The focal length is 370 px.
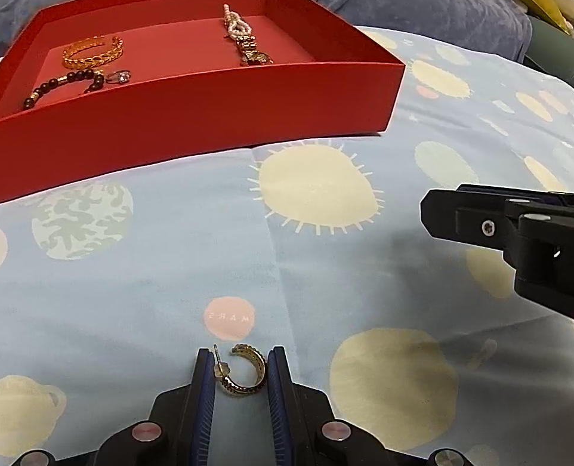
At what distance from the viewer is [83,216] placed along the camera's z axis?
0.506ft

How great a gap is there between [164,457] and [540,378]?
0.164 meters

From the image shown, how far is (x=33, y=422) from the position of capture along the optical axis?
96 millimetres

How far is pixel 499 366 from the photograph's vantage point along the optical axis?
0.449 ft

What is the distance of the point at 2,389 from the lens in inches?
3.92

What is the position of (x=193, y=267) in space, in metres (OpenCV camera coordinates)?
(-0.039, 0.014, 0.148)

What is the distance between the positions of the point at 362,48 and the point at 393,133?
6.1 centimetres

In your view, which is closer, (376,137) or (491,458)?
(491,458)

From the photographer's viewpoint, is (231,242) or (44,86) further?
(44,86)

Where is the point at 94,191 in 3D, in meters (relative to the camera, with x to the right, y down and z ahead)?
(-0.093, -0.022, 0.163)

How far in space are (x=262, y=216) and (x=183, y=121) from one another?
6.2 cm

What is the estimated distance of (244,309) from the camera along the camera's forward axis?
0.140 m

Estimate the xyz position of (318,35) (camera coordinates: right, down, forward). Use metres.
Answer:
(0.029, -0.162, 0.273)

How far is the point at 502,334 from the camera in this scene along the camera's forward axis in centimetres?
14.8

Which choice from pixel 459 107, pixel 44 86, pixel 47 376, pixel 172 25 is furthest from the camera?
pixel 172 25

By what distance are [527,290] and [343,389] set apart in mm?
76

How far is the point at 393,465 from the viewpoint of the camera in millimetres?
63

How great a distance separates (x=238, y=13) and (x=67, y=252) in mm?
322

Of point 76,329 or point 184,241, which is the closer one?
point 76,329

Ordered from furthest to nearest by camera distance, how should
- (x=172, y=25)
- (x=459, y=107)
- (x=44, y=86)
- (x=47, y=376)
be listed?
1. (x=172, y=25)
2. (x=459, y=107)
3. (x=44, y=86)
4. (x=47, y=376)

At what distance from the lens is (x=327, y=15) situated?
0.818ft

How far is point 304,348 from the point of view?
133 mm

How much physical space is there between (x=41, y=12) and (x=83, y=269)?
0.992ft
